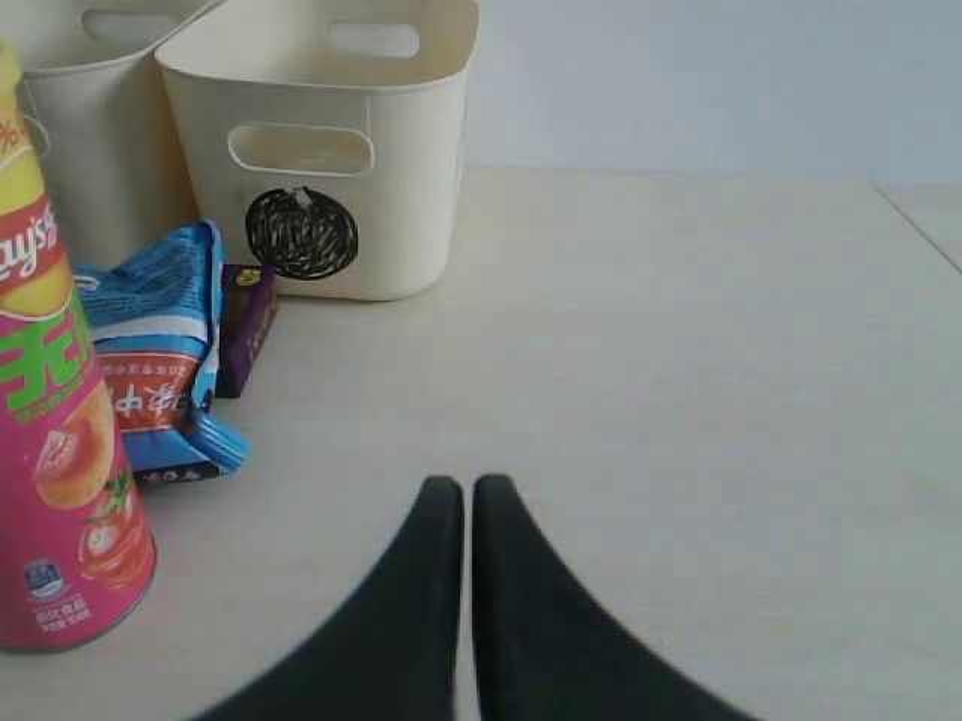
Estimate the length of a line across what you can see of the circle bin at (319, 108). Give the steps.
True size: about 15.8 cm
Edges: (185, 150), (462, 150)
Apparent size = 462 - 185 = 277 px
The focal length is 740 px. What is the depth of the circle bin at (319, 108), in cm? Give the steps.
Depth = focal length * true size / apparent size = 740 * 15.8 / 277 = 42.2 cm
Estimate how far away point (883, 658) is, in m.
0.288
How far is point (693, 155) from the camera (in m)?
0.649
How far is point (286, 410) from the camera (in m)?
0.390
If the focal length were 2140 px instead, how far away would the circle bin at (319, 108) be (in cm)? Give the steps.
Depth = focal length * true size / apparent size = 2140 * 15.8 / 277 = 122.1 cm
